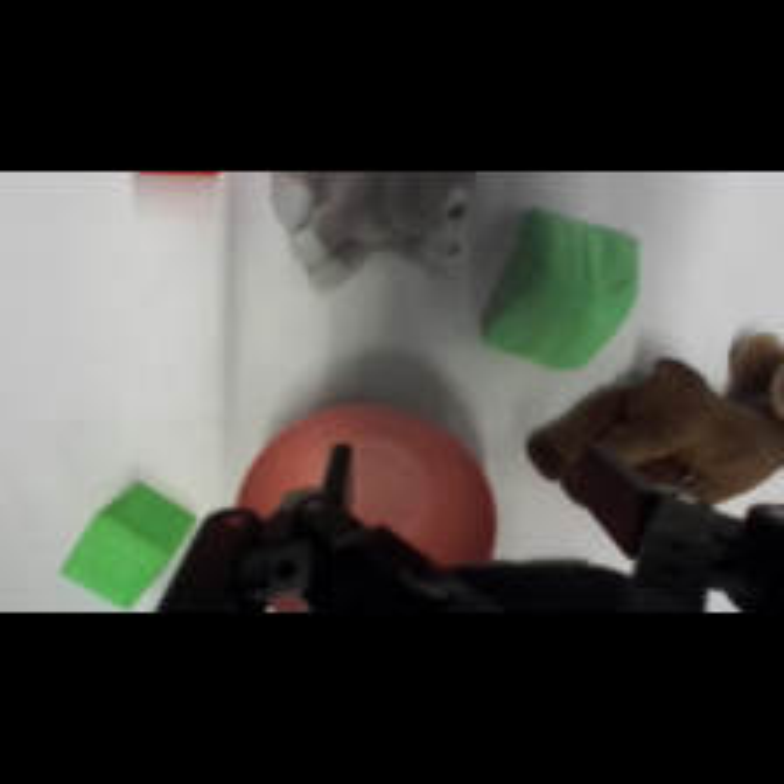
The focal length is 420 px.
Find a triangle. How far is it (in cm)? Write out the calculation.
Pixel: (561, 288)
Edge pixels: (540, 360), (589, 225)
Apparent size = sqrt((589 - 540)^2 + (360 - 225)^2) = 144 px
True size ≈ 9.2 cm
Distance from the camera = focal length * true size / apparent size = 420 * 9.2 / 144 = 26.8 cm
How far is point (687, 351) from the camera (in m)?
0.32
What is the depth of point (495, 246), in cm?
30.1
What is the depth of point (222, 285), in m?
0.31
